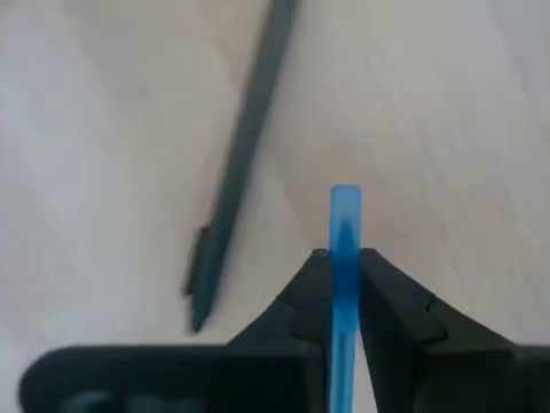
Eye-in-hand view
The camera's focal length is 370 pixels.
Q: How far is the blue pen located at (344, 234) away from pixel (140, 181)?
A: 9.4 cm
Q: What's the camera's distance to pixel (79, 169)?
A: 15.6 cm
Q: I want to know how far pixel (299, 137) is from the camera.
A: 14.0 cm
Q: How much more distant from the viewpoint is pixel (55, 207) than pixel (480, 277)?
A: 2.5 cm
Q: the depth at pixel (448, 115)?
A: 13.0 cm
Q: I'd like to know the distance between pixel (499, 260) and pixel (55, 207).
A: 17.9 cm
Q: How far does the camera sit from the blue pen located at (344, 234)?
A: 9.4 cm
